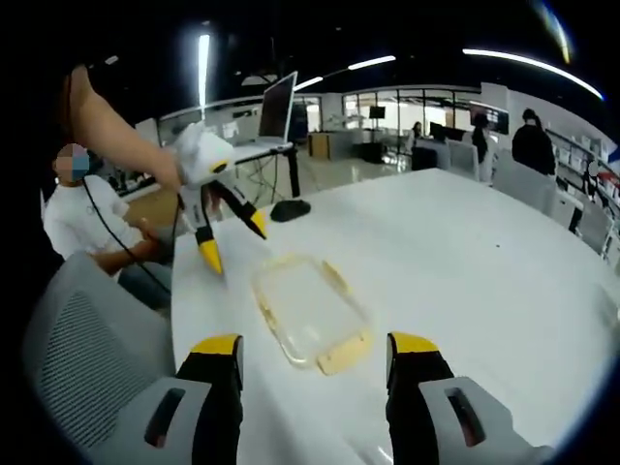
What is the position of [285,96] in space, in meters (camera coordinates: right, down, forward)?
(-0.090, -0.457, 0.538)

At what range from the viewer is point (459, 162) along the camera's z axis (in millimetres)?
1649

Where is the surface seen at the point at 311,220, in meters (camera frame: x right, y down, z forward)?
(-0.004, -0.043, 0.468)

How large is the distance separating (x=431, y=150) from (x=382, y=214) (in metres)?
3.91

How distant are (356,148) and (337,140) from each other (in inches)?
20.80

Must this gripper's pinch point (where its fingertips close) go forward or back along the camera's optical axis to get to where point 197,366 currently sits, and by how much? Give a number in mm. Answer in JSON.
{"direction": "back", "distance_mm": 61}

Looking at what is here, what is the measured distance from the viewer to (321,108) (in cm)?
491.3

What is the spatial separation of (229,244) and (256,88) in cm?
554.2

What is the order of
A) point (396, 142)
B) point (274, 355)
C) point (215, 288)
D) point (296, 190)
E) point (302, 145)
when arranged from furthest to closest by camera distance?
point (302, 145), point (396, 142), point (296, 190), point (215, 288), point (274, 355)

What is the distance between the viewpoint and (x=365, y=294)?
0.879 feet

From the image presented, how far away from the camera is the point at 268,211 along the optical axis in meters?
0.53

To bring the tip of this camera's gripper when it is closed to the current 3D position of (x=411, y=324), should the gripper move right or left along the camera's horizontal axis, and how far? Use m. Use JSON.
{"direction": "right", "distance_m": 0.108}

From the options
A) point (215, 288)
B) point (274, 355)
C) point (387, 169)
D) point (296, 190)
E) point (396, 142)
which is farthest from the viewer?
point (396, 142)

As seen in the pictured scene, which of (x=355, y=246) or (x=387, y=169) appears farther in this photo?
(x=387, y=169)

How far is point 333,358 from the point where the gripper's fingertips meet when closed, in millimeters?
91

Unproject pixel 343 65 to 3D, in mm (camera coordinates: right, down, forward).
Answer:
(735, -4242, 3636)

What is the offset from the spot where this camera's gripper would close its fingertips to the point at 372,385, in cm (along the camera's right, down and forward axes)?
(4.7, 8.9, 3.1)

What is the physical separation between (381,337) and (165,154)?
388 millimetres

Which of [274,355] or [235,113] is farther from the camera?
[235,113]

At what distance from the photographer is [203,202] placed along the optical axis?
26.7cm

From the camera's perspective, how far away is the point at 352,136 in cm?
448.2

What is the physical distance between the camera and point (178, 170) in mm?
233

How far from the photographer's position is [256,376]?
0.572 feet

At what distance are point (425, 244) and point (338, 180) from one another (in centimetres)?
309.8

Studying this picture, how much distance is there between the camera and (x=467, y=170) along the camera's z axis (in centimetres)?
154.8

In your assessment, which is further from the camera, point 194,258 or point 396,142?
point 396,142

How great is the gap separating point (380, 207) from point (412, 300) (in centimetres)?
31.0
